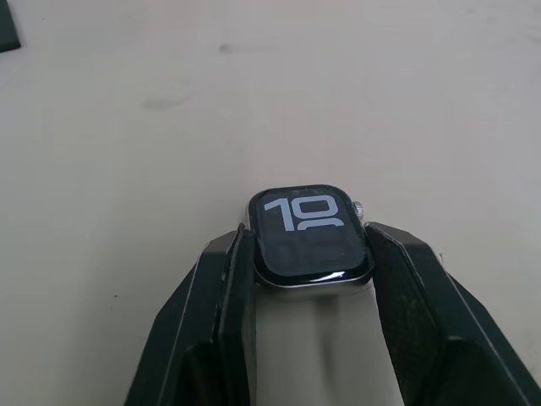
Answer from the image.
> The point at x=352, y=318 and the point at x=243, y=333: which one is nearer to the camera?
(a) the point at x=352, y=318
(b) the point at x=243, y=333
b
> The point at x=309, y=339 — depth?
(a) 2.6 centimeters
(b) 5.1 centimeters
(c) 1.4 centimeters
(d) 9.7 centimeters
d
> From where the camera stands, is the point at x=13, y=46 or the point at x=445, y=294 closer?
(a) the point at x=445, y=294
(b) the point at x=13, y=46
a
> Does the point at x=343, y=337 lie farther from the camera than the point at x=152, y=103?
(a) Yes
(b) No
b
